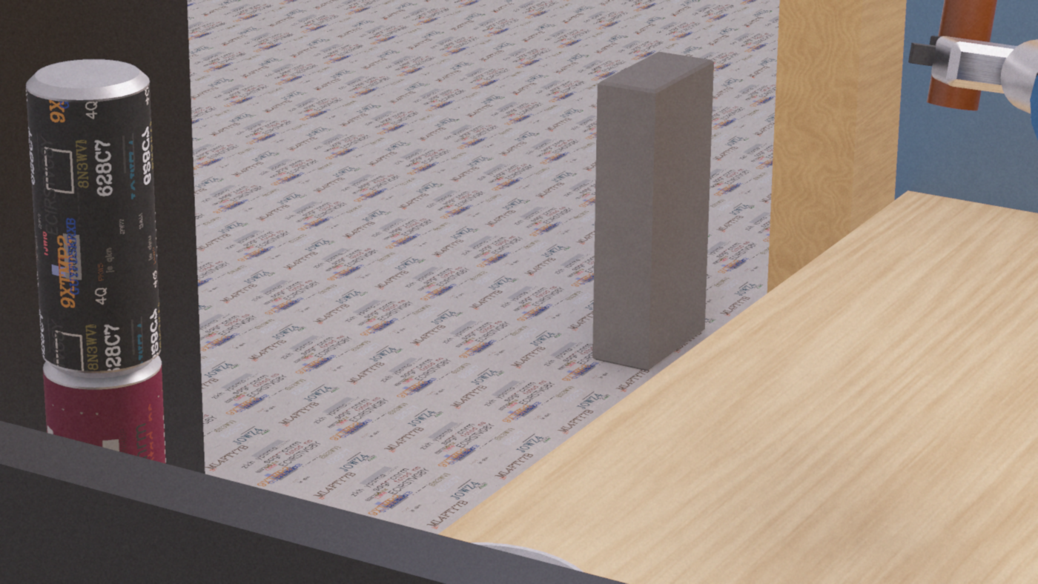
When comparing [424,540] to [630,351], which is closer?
[424,540]

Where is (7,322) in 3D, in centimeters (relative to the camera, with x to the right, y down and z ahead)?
(-53.4, 3.1, 279.2)

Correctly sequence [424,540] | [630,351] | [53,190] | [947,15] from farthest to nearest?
[630,351] → [947,15] → [53,190] → [424,540]

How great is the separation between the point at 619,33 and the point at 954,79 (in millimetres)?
3912

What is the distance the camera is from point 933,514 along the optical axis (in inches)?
67.43

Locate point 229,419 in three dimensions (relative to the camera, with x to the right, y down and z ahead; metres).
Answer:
(-0.388, 0.172, 3.592)

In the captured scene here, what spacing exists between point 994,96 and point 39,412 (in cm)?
113.9

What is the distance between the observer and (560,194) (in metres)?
4.484

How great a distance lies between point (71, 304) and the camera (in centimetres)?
117.5

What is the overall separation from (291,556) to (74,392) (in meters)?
0.612

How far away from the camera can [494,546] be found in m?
1.560

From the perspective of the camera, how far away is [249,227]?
4.320 metres

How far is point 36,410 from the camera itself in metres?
2.864

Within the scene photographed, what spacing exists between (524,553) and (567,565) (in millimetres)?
31

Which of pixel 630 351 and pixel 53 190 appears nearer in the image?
pixel 53 190

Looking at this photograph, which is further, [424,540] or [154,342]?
[154,342]

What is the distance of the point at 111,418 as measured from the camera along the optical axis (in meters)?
1.197

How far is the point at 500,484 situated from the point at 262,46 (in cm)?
211.9

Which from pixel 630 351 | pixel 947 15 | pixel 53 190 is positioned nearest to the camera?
pixel 53 190

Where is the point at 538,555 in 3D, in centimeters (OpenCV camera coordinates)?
(1.1, 15.3, 155.1)

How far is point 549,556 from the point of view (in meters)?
1.548

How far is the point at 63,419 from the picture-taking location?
3.942ft

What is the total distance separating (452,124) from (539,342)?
1.073 meters
